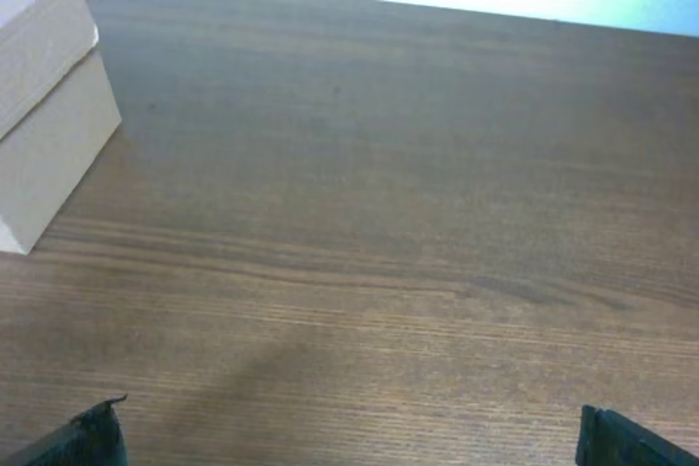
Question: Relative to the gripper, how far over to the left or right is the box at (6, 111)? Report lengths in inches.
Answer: left: 6.8 in

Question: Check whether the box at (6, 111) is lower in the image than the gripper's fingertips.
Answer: no

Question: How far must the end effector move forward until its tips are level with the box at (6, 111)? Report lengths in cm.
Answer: 16.6 cm

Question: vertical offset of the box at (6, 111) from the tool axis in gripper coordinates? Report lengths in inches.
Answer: up: 1.7 in

